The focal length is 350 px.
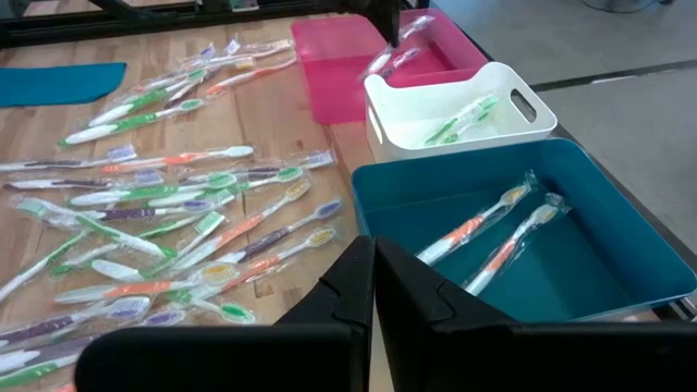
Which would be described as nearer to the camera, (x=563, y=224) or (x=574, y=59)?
(x=563, y=224)

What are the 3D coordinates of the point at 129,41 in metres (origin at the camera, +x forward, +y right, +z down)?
(0.625, -0.387, -0.274)

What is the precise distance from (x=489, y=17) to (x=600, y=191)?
2.663 metres

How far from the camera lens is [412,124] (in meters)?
0.492

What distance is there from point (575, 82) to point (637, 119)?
0.386 meters

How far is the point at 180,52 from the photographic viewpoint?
60.4cm

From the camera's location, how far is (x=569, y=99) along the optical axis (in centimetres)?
196.8

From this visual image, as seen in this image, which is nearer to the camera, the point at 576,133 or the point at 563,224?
the point at 563,224

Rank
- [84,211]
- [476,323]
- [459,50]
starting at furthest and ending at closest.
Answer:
1. [459,50]
2. [84,211]
3. [476,323]

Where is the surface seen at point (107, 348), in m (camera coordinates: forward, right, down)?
(0.035, -0.024, 0.015)

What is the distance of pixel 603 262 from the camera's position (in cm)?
36.3

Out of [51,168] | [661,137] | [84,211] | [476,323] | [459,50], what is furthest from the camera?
[661,137]

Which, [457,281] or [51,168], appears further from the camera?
[51,168]

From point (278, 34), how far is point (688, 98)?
2461 millimetres

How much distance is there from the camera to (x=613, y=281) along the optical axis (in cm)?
35.1

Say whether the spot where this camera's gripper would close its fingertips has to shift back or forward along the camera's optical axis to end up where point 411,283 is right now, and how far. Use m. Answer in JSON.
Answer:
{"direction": "back", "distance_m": 0.036}

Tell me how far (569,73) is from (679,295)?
2.278 m

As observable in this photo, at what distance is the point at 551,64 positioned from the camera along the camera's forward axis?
2168mm

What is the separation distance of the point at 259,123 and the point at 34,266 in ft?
0.954

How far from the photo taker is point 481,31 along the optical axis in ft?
7.948

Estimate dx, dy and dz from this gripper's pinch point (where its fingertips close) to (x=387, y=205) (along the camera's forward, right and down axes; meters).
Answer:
(0.291, 0.035, -0.008)

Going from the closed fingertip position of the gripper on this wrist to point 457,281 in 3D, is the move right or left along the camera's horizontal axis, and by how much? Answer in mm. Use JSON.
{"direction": "right", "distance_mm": 97}

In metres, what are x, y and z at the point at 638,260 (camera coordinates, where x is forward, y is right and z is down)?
(0.330, 0.275, 0.061)

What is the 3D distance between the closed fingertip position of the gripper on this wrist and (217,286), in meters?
0.269

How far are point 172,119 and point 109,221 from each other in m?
0.176

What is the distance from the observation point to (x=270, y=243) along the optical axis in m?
0.369

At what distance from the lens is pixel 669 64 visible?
219.6 cm
